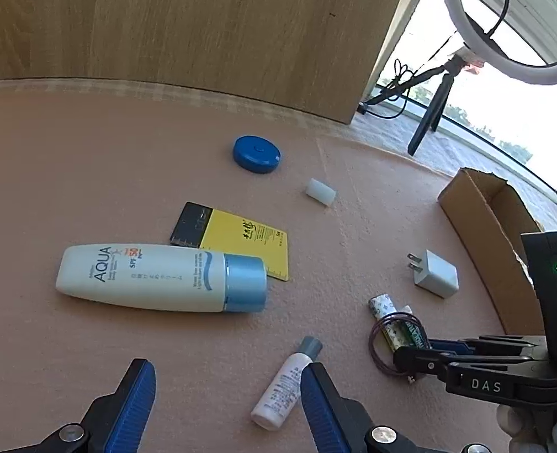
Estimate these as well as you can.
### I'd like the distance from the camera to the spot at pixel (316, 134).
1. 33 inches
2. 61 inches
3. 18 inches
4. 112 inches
3

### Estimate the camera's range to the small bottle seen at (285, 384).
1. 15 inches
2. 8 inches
2

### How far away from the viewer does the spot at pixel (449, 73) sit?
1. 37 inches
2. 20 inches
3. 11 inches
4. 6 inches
2

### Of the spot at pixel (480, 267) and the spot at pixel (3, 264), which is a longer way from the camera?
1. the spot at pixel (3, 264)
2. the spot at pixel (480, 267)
2

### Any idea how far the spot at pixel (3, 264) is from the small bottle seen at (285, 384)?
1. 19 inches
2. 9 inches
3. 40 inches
2

